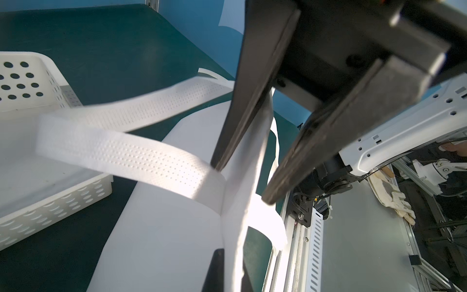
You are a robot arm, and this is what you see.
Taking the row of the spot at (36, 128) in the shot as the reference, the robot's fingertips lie below it.
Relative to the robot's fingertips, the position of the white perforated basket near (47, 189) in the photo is higher.
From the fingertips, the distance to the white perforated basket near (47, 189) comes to 0.286 meters.
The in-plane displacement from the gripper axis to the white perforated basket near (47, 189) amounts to 0.254 meters left and 0.052 meters down.
